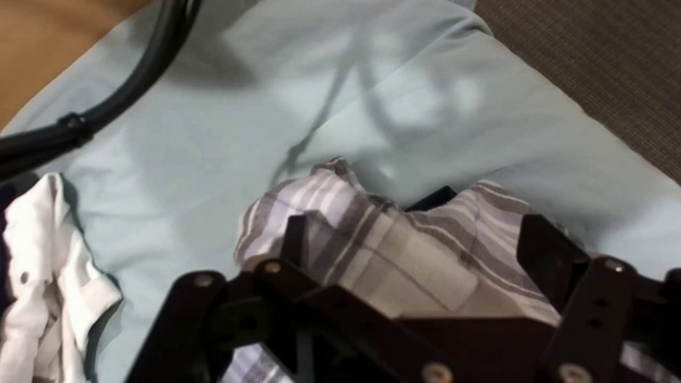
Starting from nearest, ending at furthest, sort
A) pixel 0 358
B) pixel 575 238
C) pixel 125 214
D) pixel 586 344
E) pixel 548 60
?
1. pixel 586 344
2. pixel 575 238
3. pixel 0 358
4. pixel 125 214
5. pixel 548 60

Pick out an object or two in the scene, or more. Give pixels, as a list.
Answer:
- plaid cloth [404, 256]

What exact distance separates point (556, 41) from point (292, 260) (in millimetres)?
1199

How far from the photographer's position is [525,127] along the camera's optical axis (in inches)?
10.83

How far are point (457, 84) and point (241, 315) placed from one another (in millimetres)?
246

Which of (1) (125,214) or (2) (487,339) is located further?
(1) (125,214)

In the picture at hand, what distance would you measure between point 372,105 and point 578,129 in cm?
14.6

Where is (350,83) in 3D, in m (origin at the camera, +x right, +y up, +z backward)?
(0.006, 0.089, -0.316)

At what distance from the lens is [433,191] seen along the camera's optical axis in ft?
0.924

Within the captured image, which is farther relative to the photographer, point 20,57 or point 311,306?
point 20,57

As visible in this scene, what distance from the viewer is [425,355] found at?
73 millimetres

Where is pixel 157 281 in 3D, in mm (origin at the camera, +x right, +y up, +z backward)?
(-158, -76, -332)

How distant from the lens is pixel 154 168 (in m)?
0.352

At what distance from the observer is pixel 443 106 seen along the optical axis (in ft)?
0.962

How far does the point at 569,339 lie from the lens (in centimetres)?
7.8

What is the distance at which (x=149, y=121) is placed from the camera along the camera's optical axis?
36.1cm

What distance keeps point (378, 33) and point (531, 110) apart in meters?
0.133

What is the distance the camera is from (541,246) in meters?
0.143
